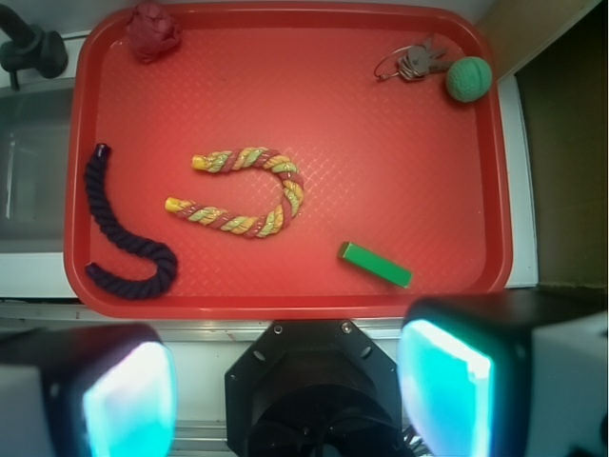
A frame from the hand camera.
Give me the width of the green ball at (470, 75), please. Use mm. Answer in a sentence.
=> The green ball at (470, 75) has a width of 39 mm.
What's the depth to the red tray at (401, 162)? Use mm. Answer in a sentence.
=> The red tray at (401, 162) is at a depth of 302 mm.
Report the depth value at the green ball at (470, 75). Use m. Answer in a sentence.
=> The camera sees the green ball at (470, 75) at a depth of 0.272 m.
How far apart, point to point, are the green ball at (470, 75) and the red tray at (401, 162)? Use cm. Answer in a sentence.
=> The distance of the green ball at (470, 75) from the red tray at (401, 162) is about 9.8 cm.
